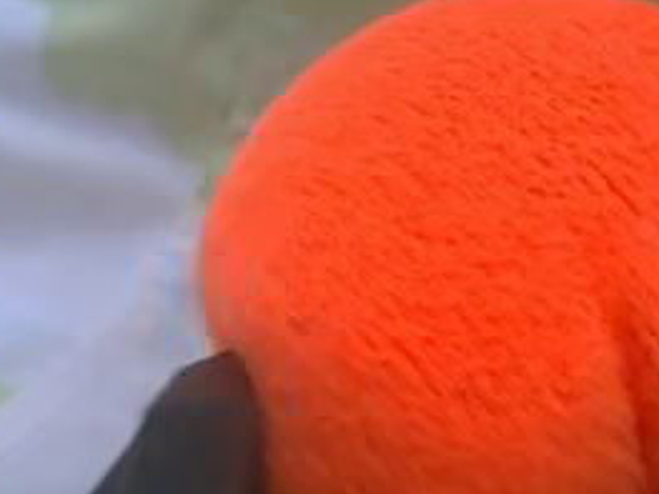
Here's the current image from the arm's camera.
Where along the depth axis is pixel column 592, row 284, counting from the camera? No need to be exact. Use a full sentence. Pixel column 592, row 284 sits 80 mm from the camera.
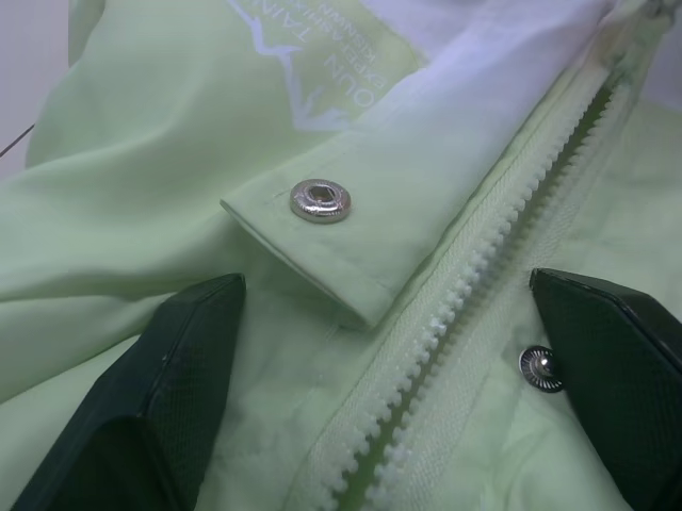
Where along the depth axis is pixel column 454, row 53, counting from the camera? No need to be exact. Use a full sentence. Pixel column 454, row 53 sits 128 mm from the camera.
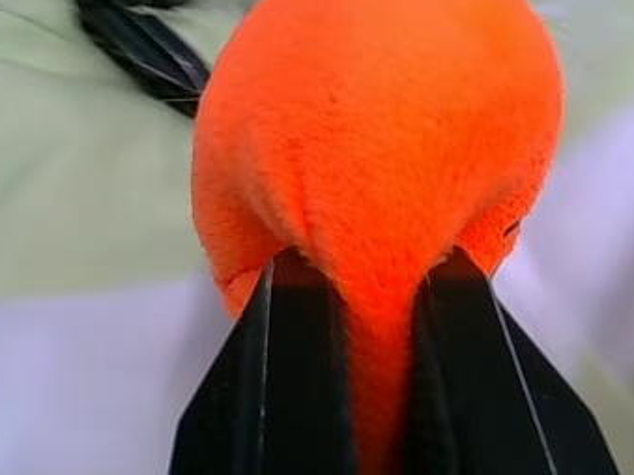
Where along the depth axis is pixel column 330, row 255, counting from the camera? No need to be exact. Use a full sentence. Pixel column 330, row 255 sits 79 mm from the camera.
